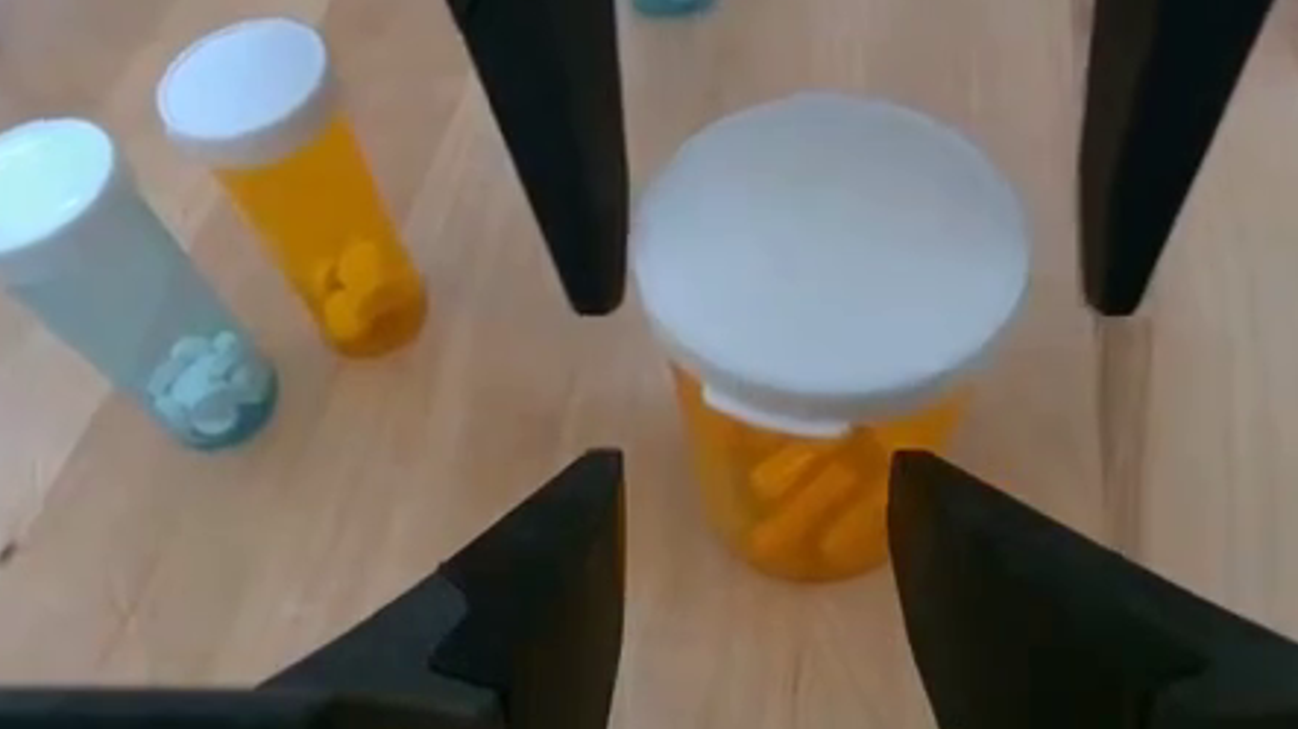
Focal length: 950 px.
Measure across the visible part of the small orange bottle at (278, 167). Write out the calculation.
Real size ≈ 6.4 cm
Opposite edges: (221, 29), (356, 356)
Size in pixels = √((356 − 221)² + (356 − 29)²) = 354 px
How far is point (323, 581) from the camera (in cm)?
16.0
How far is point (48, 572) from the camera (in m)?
0.17
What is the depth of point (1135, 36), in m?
0.10
